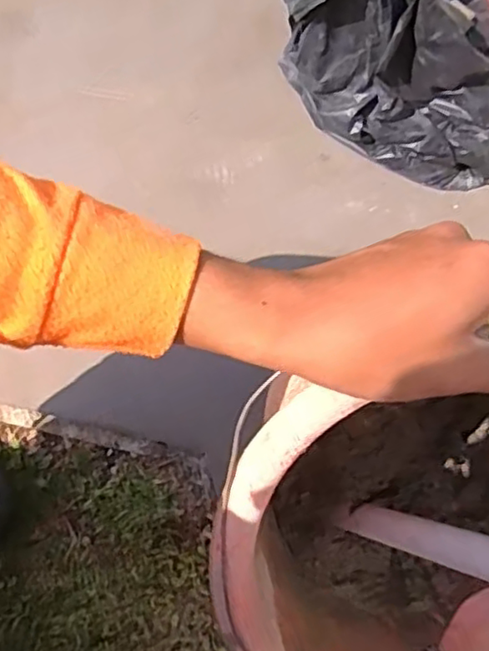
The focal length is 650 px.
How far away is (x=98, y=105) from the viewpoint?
2.166 feet

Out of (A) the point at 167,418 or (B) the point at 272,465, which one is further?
(A) the point at 167,418

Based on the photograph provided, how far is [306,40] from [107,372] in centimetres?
35.2

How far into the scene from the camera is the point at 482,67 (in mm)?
553

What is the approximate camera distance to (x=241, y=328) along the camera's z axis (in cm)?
25.6

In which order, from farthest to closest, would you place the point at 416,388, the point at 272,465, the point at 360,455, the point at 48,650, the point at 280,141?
the point at 280,141 > the point at 48,650 > the point at 360,455 > the point at 272,465 > the point at 416,388

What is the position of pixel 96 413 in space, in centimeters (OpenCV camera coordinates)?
(-13.3, 7.9, 58.0)

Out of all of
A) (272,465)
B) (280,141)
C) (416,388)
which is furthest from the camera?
(280,141)

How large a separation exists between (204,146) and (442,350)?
0.446m

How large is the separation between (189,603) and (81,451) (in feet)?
0.535

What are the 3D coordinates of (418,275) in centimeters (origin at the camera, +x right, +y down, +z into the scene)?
(7.1, -2.1, 26.5)

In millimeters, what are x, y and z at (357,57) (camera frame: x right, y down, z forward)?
(104, -247, 587)

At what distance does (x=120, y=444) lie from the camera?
59.2 centimetres

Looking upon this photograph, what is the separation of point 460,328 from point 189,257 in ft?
0.371

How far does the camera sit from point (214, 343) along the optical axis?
0.261 meters

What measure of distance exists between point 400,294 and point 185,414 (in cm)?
35.0

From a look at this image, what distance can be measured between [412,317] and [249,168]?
0.413 meters

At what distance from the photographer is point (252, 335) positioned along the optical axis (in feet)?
0.846

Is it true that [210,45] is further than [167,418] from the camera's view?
Yes

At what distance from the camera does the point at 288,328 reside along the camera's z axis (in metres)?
0.258

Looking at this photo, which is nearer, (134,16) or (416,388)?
(416,388)

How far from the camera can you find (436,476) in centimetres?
51.7

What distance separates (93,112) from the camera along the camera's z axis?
2.159 ft
